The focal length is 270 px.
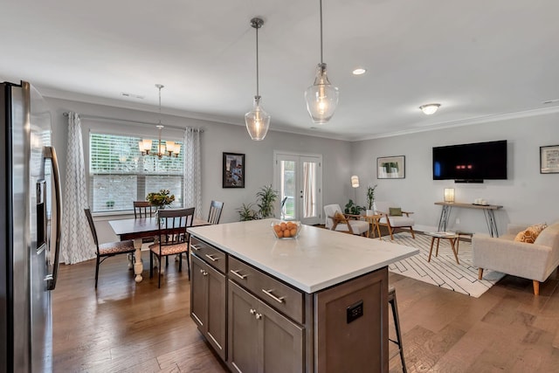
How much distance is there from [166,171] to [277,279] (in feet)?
14.2

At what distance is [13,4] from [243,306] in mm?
2796

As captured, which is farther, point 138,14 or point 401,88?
point 401,88

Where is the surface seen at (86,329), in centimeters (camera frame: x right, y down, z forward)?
(-170, 127, 239)

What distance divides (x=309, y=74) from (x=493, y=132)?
470 cm

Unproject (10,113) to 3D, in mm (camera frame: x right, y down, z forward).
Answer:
(-1058, -285, 1062)

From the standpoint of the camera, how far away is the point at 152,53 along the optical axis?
2844 mm

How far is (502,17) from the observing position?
222cm

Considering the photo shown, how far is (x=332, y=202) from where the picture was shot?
797 centimetres

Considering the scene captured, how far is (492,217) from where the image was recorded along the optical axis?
573 cm

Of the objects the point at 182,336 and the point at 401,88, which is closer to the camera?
the point at 182,336

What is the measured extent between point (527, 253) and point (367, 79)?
2.77 metres

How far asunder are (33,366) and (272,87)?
11.8 feet

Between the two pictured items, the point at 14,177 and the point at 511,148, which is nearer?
the point at 14,177

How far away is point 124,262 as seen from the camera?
4.30 metres

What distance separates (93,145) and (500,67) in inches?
230

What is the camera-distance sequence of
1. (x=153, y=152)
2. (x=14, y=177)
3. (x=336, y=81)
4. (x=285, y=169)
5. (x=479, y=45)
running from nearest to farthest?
1. (x=14, y=177)
2. (x=479, y=45)
3. (x=336, y=81)
4. (x=153, y=152)
5. (x=285, y=169)

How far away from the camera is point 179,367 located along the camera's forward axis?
1.94 m

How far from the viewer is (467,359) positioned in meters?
2.00

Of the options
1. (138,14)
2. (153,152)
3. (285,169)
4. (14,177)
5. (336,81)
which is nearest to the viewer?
(14,177)

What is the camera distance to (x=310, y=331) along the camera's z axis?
118cm

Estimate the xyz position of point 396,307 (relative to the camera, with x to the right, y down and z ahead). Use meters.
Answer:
(0.76, 0.80, 1.77)

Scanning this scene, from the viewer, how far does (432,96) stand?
14.0 feet
